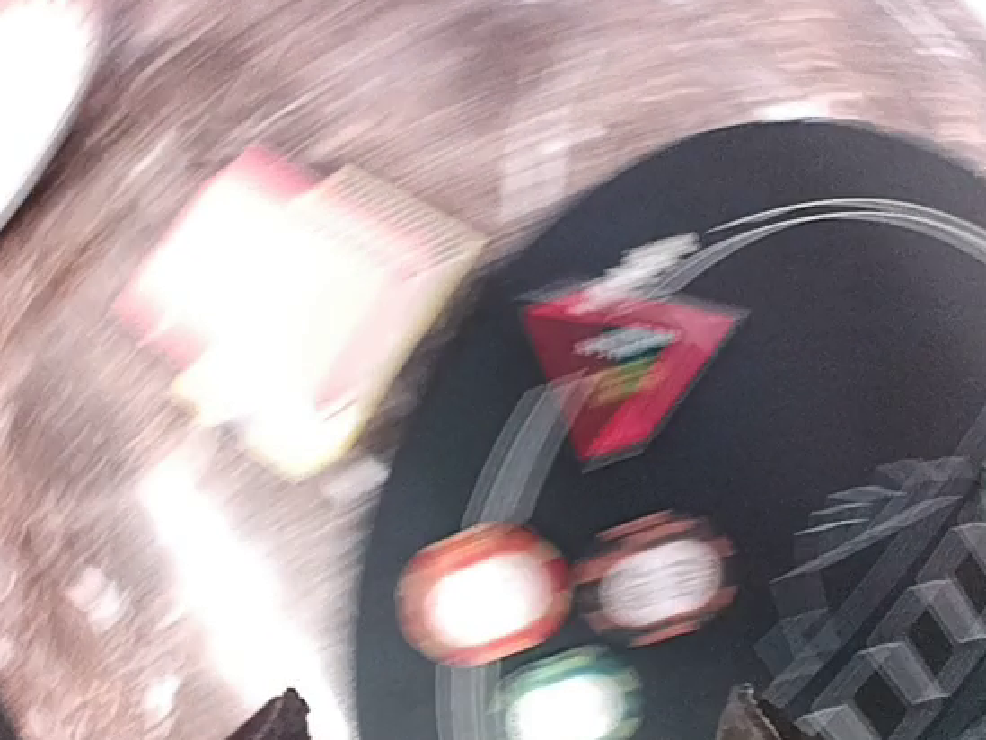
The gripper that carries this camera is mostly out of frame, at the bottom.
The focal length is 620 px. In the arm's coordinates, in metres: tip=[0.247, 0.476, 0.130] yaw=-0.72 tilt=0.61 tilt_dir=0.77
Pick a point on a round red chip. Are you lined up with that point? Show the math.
Round red chip: pixel (482, 595)
Going straight down, the gripper lands at: (501, 630)
Offset right in the image ≈ -0.006 m
Offset up in the image ≈ 0.012 m
Image right, in the arm's axes = (cos(yaw), sin(yaw)) = (cos(-0.72), sin(-0.72)) = (0.752, -0.659)
Image up, in the arm's axes = (-sin(yaw), cos(yaw)) = (0.659, 0.752)
Move = offset right × image right + offset up × image up = -0.006 × (0.752, -0.659) + 0.012 × (0.659, 0.752) = (0.003, 0.013) m
New position = tip + move = (0.247, 0.476) + (0.003, 0.013) = (0.250, 0.489) m
Distance to move = √(0.003² + 0.013²) = 0.013 m
Lined up (within 0.02 m)? 0.013 < 0.02, so yes
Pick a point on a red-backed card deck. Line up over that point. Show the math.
Red-backed card deck: pixel (290, 293)
Going straight down, the gripper lands at: (501, 630)
Offset right in the image ≈ -0.071 m
Offset up in the image ≈ 0.110 m
Image right, in the arm's axes = (cos(yaw), sin(yaw)) = (cos(-0.72), sin(-0.72)) = (0.752, -0.659)
Image up, in the arm's axes = (-sin(yaw), cos(yaw)) = (0.659, 0.752)
Move = offset right × image right + offset up × image up = -0.071 × (0.752, -0.659) + 0.110 × (0.659, 0.752) = (0.019, 0.130) m
New position = tip + move = (0.247, 0.476) + (0.019, 0.130) = (0.266, 0.606) m
Distance to move = √(0.019² + 0.130²) = 0.131 m
Lined up before moving (within 0.02 m)? 0.131 ≥ 0.02, so no
